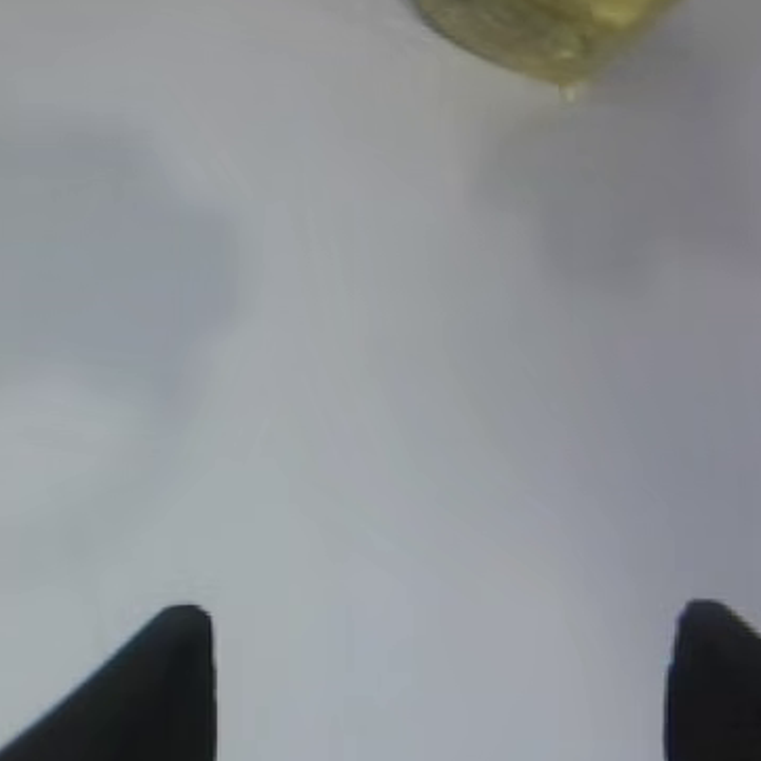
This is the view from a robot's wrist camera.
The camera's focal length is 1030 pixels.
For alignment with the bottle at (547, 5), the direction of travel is right.
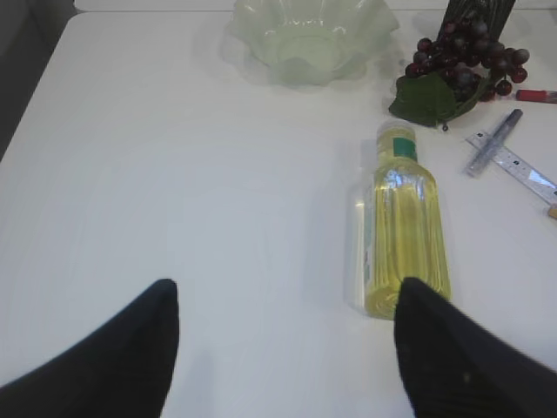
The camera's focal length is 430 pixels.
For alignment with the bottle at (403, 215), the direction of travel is right.
